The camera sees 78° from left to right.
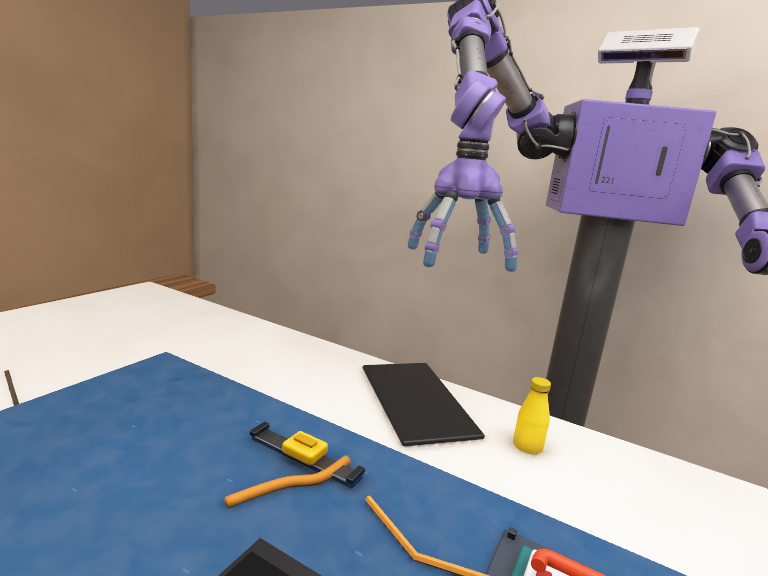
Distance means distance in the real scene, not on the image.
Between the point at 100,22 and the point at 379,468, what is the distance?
2366 mm

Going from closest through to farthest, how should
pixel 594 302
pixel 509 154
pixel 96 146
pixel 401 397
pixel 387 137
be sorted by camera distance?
pixel 401 397, pixel 594 302, pixel 509 154, pixel 387 137, pixel 96 146

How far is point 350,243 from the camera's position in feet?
7.400

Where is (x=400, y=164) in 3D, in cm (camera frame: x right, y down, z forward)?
(7.2, -53.6, 204.4)

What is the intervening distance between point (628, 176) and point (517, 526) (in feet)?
3.318

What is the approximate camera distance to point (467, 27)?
970 millimetres

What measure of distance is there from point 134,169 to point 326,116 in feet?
3.407

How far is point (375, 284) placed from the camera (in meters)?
2.232

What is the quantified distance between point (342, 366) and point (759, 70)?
59.35 inches

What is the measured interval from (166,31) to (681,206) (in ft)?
8.015

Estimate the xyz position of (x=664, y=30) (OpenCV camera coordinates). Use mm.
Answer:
(719, -660, 1207)

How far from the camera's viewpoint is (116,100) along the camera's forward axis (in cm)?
223.6

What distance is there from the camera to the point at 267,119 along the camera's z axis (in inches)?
92.61

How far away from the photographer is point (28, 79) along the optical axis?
191.7 cm

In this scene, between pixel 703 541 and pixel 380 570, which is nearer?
pixel 380 570

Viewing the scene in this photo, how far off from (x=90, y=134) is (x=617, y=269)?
2280mm

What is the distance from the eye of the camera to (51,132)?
203.0cm

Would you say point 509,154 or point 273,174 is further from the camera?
point 273,174

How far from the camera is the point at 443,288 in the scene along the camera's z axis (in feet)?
6.762

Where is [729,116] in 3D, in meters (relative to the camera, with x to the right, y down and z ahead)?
(1.072, -0.532, 1.462)

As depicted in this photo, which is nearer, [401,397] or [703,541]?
[703,541]

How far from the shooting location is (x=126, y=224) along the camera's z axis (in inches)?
95.10

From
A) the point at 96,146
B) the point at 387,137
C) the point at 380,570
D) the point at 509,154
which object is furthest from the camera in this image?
the point at 96,146
